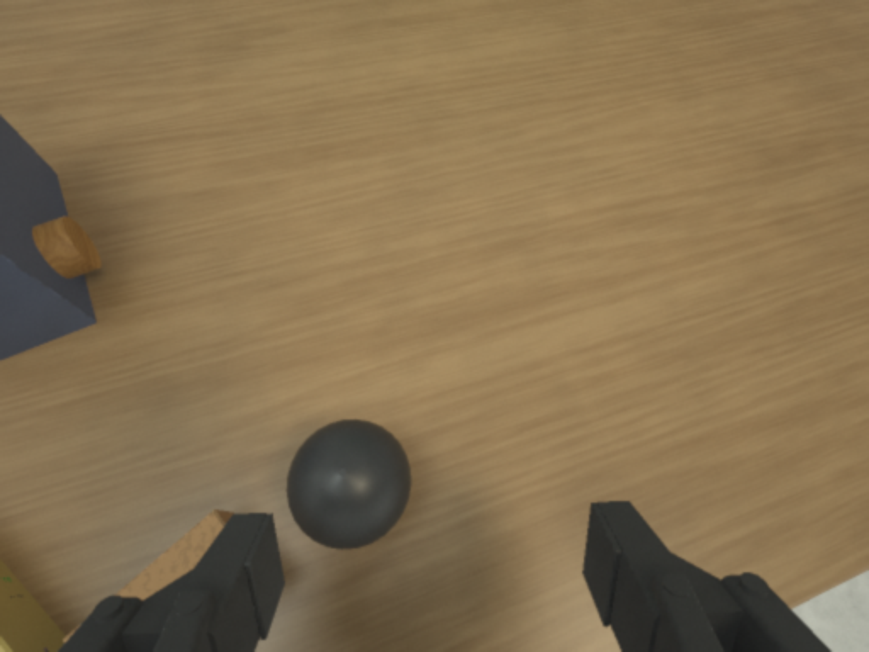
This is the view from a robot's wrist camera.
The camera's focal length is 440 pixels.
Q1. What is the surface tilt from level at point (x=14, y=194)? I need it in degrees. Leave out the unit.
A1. 90

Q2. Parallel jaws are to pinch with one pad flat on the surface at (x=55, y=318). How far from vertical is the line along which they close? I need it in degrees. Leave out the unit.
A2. 90

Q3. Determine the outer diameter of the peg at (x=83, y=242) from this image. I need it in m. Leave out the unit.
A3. 0.024

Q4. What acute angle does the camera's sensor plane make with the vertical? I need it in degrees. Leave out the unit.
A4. 63

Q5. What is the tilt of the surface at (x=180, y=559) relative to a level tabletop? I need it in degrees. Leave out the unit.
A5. 0

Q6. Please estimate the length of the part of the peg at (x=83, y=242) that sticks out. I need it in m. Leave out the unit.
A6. 0.012

